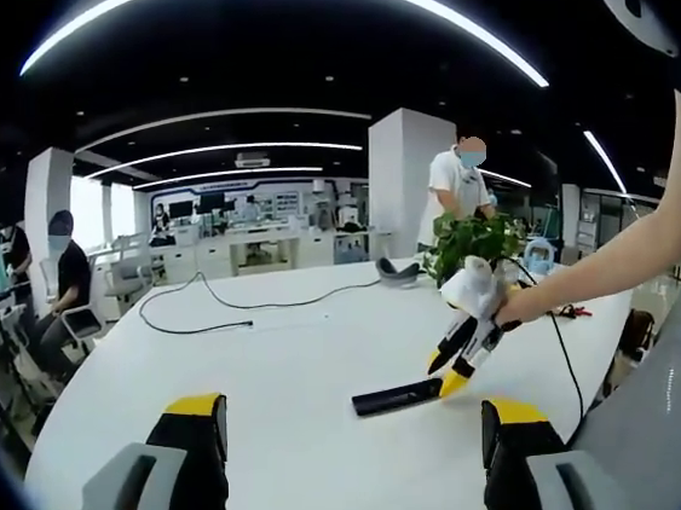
How far is pixel 517,133 to pixel 380,479?
[A] 2289 cm [B] 1305 cm [C] 744 cm [D] 424 cm
-> D
how far apart pixel 221,173 and pixel 393,150
[A] 1116 cm [B] 411 cm [C] 677 cm [D] 1837 cm
-> B
what is distance of pixel 322,290 to the camera
[A] 134 cm [B] 89 cm
-> B
Report the depth value at pixel 380,479.
[A] 11 cm [B] 20 cm
-> B
Give an estimate of the distance between pixel 507,352 and pixel 322,290.
[A] 63 cm [B] 112 cm [C] 35 cm [D] 20 cm
-> A
